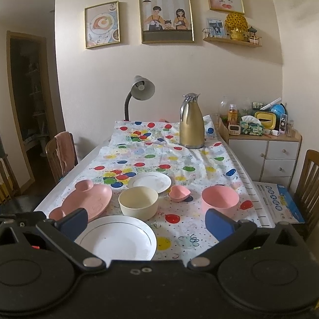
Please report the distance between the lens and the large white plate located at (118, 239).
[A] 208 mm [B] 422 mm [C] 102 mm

B

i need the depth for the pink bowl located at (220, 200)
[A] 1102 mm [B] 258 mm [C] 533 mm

C

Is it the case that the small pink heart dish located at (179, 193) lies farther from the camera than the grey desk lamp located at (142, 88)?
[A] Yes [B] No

B

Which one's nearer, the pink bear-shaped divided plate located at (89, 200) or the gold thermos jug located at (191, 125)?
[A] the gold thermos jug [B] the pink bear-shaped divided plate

B

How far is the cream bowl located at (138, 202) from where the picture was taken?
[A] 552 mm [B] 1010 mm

A

